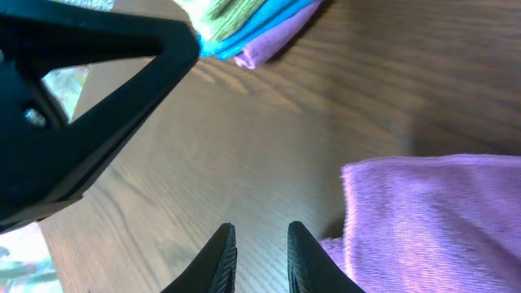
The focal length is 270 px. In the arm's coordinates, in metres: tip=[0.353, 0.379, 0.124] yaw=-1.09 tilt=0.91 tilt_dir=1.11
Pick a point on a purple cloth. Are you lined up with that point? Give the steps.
Purple cloth: at (269, 43)
Where the gripper would land if lowered vertically: (364, 229)
Error right in the picture ≈ -0.062 m
Error up in the picture ≈ 0.166 m
Picture right, in the arm's axes = (cos(yaw), sin(yaw)) = (cos(-1.09), sin(-1.09)) = (0.462, -0.887)
Picture up, in the arm's axes = (-sin(yaw), cos(yaw)) = (0.887, 0.462)
Move = error right · picture right + error up · picture up = -0.062 · (0.462, -0.887) + 0.166 · (0.887, 0.462) = (0.119, 0.132) m
New position = tip + move = (0.353, 0.379) + (0.119, 0.132) = (0.472, 0.511) m
Length of the move = √(0.119² + 0.132²) = 0.178 m
Lined up (within 0.02 m)? 0.178 ≥ 0.02, so no
